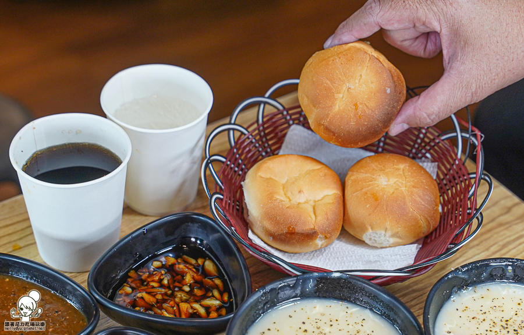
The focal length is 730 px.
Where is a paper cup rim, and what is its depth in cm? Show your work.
Pixel: (78, 184)
Opposite edges: (9, 152), (131, 148)
Apparent span = √((131 - 9)² + (152 - 148)²) = 122 px
Actual span ≈ 7.3 cm
Depth = focal length · actual span / apparent span = 730 · 7.3 / 122 = 43.7 cm
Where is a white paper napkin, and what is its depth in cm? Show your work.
Pixel: (346, 242)
Opposite edges: (297, 124), (367, 268)
Apparent span = √((367 - 297)² + (268 - 124)²) = 160 px
Actual span ≈ 10.6 cm
Depth = focal length · actual span / apparent span = 730 · 10.6 / 160 = 48.4 cm
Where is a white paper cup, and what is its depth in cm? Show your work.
Pixel: (75, 204)
Opposite edges: (67, 113), (78, 271)
Apparent span = √((78 - 67)² + (271 - 113)²) = 158 px
Actual span ≈ 9.7 cm
Depth = focal length · actual span / apparent span = 730 · 9.7 / 158 = 44.8 cm
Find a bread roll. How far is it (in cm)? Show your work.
Pixel: (350, 94)
Opposite edges: (300, 81), (400, 106)
Apparent span = √((400 - 300)² + (106 - 81)²) = 103 px
Actual span ≈ 6.9 cm
Depth = focal length · actual span / apparent span = 730 · 6.9 / 103 = 48.9 cm
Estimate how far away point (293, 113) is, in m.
0.546
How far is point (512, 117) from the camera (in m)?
0.613
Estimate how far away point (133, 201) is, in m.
0.505
